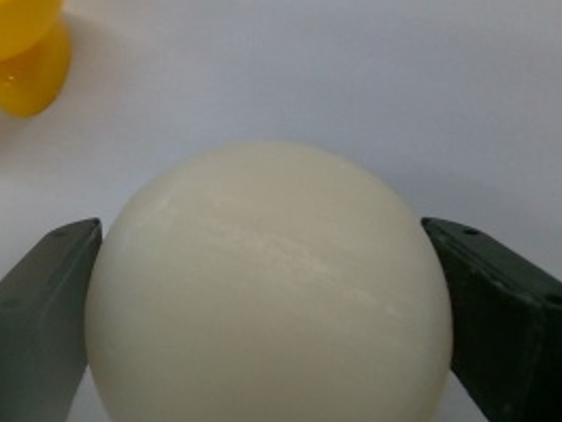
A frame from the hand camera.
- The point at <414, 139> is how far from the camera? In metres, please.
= 0.162
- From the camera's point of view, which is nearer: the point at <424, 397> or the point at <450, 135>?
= point at <424, 397>
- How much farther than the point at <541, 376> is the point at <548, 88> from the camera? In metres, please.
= 0.095
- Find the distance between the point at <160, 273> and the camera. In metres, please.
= 0.069
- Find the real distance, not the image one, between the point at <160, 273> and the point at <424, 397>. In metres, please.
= 0.045
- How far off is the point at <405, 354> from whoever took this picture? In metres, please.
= 0.072
